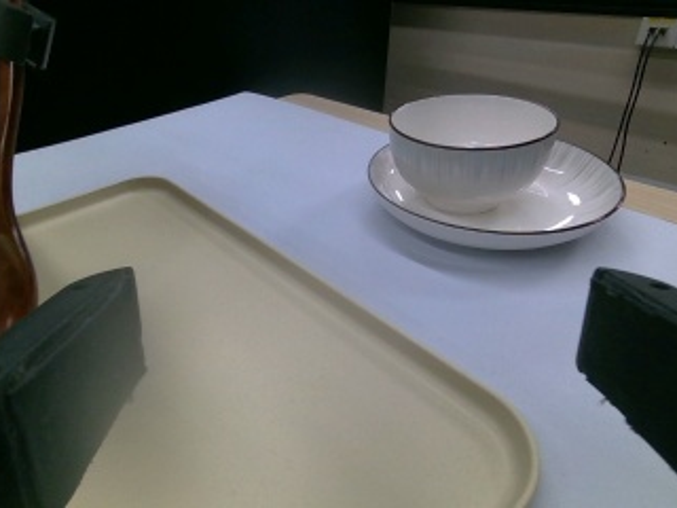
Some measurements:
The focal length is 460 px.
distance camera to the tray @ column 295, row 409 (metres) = 0.212
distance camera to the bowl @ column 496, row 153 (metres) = 0.277
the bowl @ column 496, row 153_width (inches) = 3.9
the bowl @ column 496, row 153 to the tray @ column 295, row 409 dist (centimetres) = 18.9
